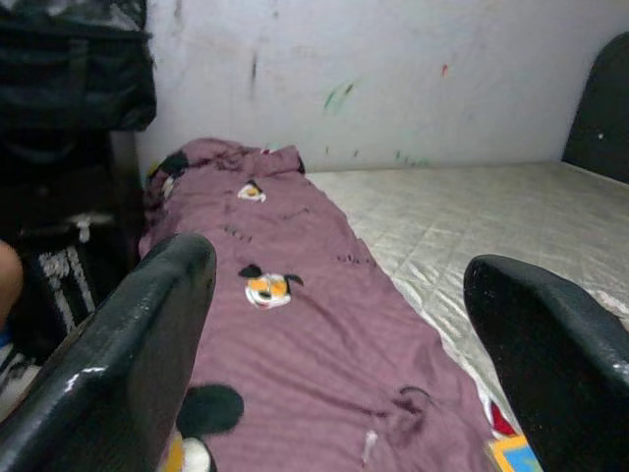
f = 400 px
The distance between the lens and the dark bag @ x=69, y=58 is 0.81 m.
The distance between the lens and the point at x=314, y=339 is 0.63 m.
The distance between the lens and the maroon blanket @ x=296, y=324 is 0.67 m.
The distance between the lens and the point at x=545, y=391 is 0.07 m.
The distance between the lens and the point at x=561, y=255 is 1.00 m.
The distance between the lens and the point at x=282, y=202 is 1.11 m.
